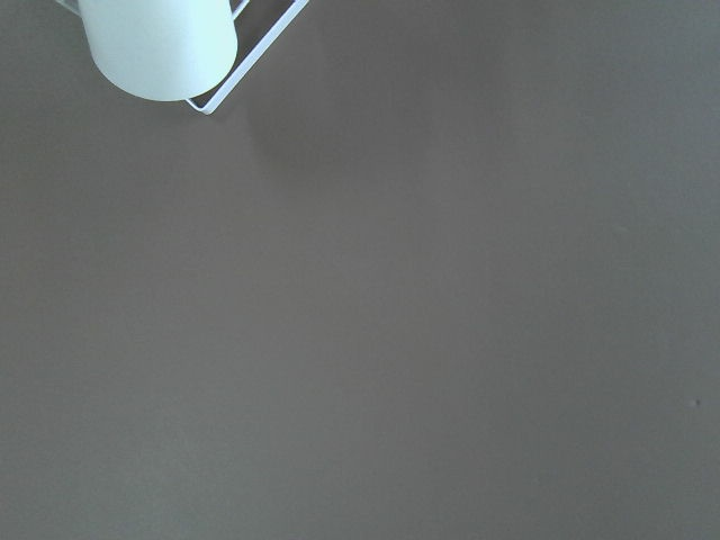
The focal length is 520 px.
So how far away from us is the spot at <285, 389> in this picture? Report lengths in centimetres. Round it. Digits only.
34
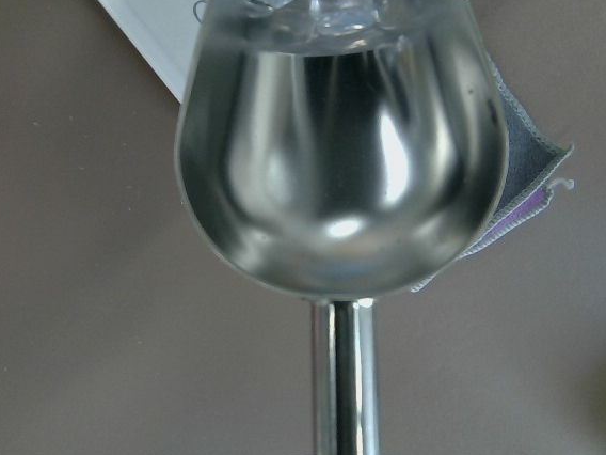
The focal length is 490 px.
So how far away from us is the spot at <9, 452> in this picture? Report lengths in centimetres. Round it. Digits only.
35
